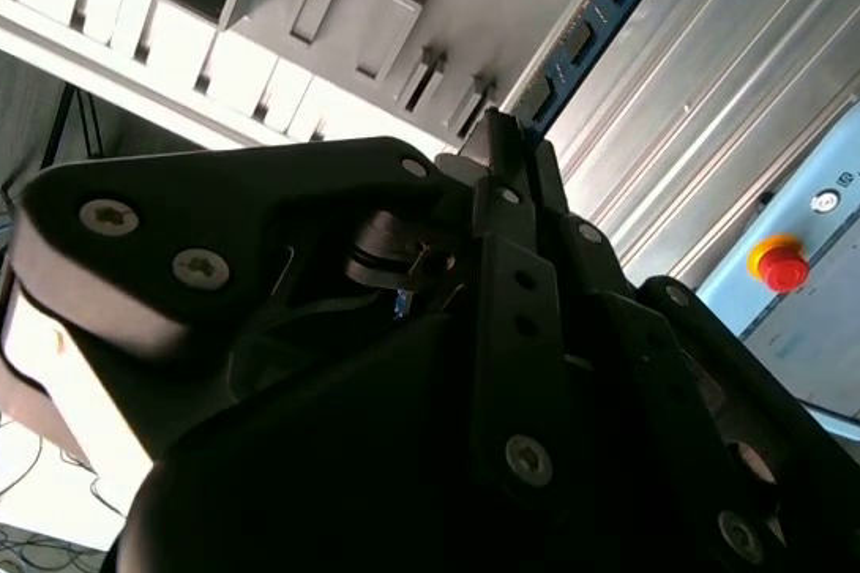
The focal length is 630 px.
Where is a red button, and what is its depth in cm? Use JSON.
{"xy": [781, 265], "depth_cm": 39.5}
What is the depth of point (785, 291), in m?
0.405
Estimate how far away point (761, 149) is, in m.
0.416
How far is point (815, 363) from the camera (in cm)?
47.3
